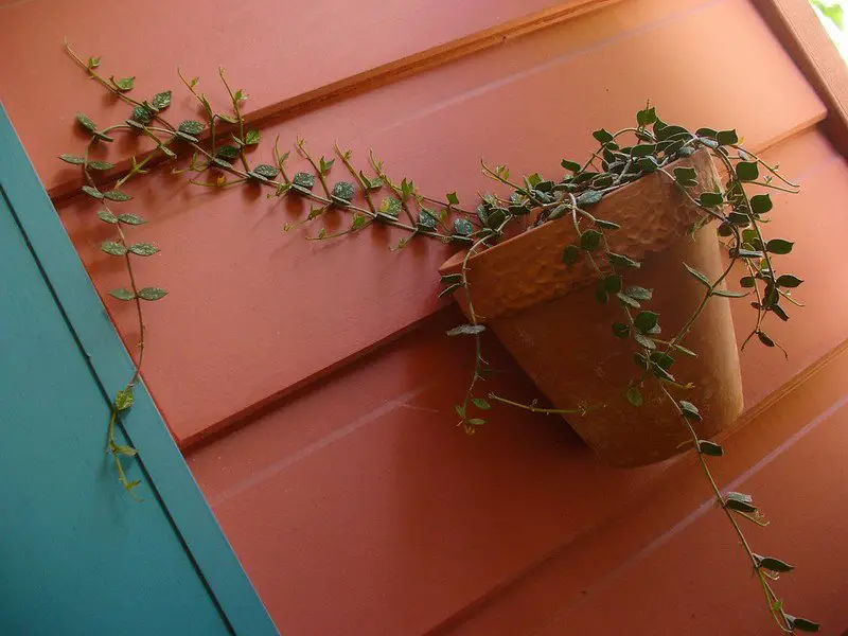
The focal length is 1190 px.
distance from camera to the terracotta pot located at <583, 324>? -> 75.7 cm
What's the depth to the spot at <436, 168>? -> 86.1 cm
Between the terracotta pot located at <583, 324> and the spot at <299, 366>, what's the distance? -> 19.0 cm
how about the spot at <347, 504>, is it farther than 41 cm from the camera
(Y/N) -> Y
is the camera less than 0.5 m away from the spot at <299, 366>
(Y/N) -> N
